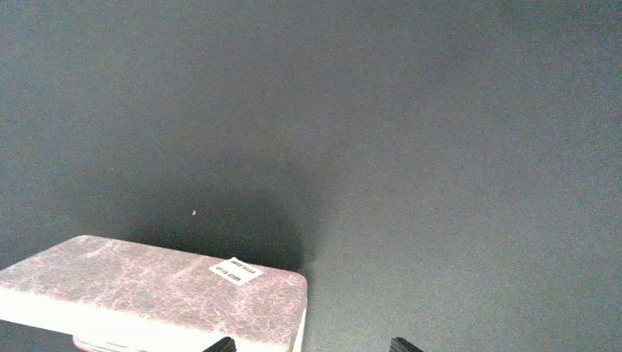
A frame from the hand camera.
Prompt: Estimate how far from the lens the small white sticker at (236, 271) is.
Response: Looks like 183 mm.

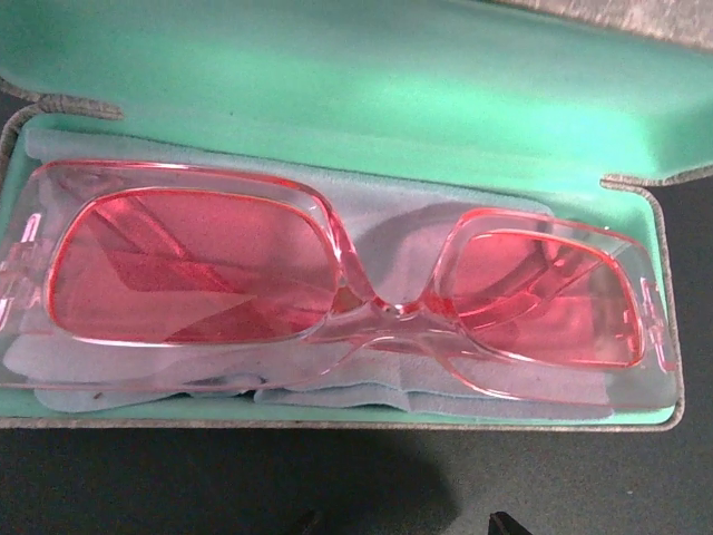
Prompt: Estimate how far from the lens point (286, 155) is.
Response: Looks like 110 mm.

